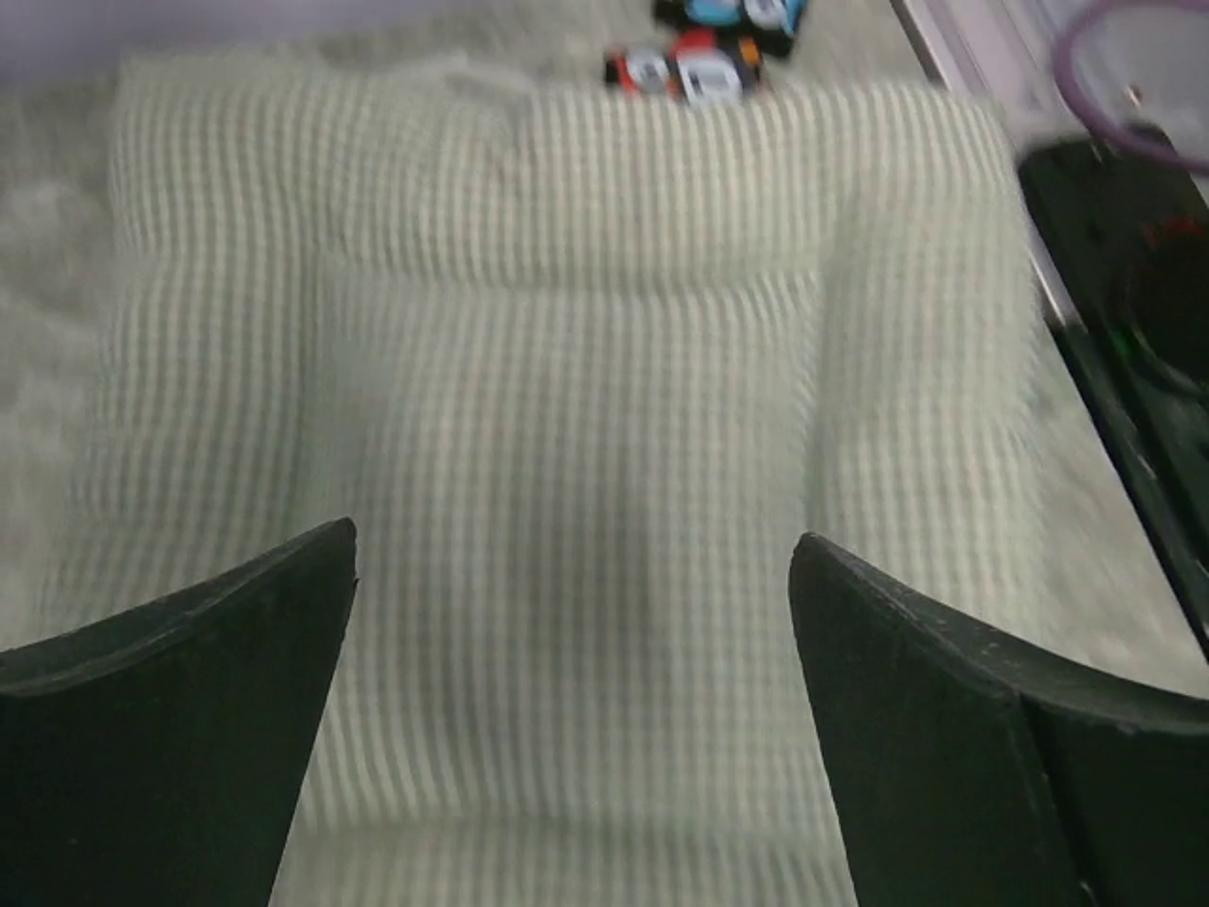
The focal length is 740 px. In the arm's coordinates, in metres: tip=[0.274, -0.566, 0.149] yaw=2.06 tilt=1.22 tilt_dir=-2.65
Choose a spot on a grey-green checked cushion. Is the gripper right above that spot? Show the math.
Grey-green checked cushion: pixel (594, 344)
Where the gripper would land: (583, 595)
Gap right in the picture ≈ 0.002 m
Gap up in the picture ≈ 0.080 m
Picture right, in the arm's axes = (cos(yaw), sin(yaw)) = (cos(2.06), sin(2.06)) = (-0.470, 0.883)
Picture up, in the arm's axes = (-sin(yaw), cos(yaw)) = (-0.883, -0.470)
Move = gap right × picture right + gap up × picture up = 0.002 × (-0.470, 0.883) + 0.080 × (-0.883, -0.470) = (-0.072, -0.036) m
Target = tip + move = (0.274, -0.566) + (-0.072, -0.036) = (0.202, -0.602) m
Distance to move = √((-0.072)² + (-0.036)²) = 0.080 m
Lined up (within 0.02 m)? 0.080 ≥ 0.02, so no
